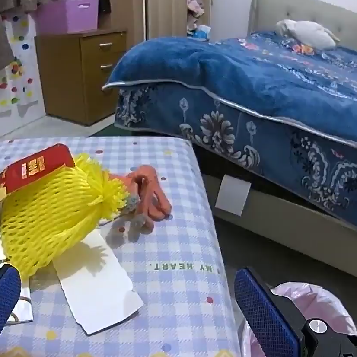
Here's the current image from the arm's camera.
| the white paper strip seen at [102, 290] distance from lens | 27 cm |
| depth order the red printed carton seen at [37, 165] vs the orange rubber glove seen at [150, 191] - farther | the orange rubber glove |
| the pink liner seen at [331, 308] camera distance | 44 cm |
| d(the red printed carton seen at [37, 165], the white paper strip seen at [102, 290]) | 17 cm |
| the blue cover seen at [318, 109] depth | 52 cm |
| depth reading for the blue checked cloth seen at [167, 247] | 34 cm |
